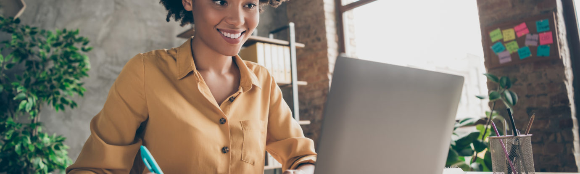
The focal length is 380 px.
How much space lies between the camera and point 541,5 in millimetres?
2604

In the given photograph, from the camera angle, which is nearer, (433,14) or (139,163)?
(139,163)

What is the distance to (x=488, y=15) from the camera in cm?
287

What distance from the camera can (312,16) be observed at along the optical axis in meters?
4.05

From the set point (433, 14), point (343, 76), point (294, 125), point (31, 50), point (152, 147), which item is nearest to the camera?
point (343, 76)

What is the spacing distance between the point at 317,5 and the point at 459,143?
80.3 inches

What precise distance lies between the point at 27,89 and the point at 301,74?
2484mm

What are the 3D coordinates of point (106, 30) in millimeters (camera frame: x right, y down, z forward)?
(-1528, -470, 3156)

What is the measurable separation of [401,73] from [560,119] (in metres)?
2.52

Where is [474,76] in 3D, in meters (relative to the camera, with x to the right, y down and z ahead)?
(1.52, -0.08, 3.12)

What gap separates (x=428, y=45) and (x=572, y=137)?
1388 millimetres

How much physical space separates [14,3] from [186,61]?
8.12 ft

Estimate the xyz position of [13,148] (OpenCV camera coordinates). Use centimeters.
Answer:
(-172, 38, 237)

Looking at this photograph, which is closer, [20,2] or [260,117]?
[260,117]

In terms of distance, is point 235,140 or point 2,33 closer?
point 235,140

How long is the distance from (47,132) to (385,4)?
313 centimetres

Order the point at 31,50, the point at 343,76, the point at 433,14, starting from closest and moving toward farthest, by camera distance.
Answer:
the point at 343,76 → the point at 31,50 → the point at 433,14

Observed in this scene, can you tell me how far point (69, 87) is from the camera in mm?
2525

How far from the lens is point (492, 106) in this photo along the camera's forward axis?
285 cm

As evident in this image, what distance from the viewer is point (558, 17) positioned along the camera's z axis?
256 cm

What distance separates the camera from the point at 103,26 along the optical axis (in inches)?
124

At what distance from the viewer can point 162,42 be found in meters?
3.45

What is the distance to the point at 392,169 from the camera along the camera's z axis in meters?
0.62
